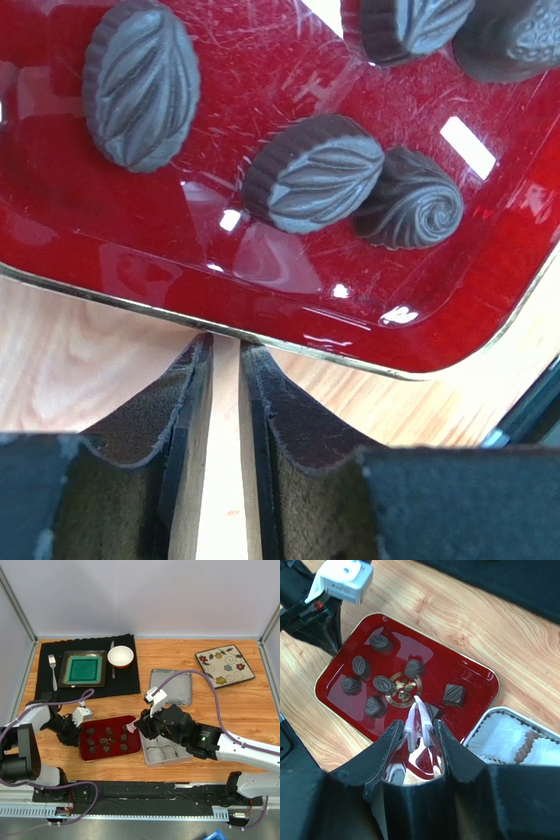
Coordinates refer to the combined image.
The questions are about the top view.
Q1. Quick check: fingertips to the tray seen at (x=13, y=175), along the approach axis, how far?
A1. About 1.1 cm.

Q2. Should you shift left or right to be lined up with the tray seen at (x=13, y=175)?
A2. Hmm, left.

